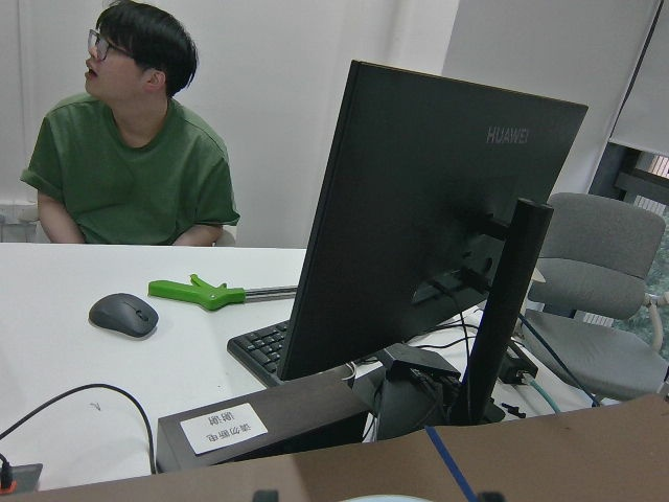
Q1. Which way should the white label near column 231, row 426 be pushed to move it toward the middle of the photo, right or left?
A1. right

Q2. To put a marker next to the white label near column 231, row 426 on the side farthest from the monitor near column 435, row 156, should it go on the left or right of the white label near column 231, row 426 in the photo?
A2. left

